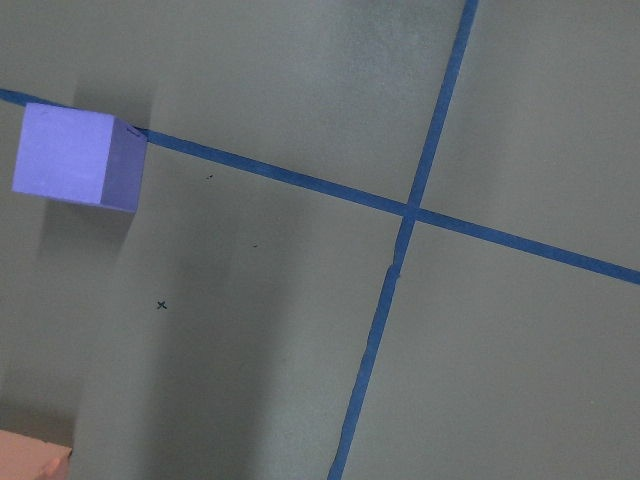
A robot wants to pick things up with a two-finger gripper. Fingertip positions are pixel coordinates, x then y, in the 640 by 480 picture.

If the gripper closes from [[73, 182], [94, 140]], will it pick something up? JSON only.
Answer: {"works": false, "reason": "too_narrow"}

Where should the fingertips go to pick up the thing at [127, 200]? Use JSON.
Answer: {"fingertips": [[61, 105], [113, 218]]}

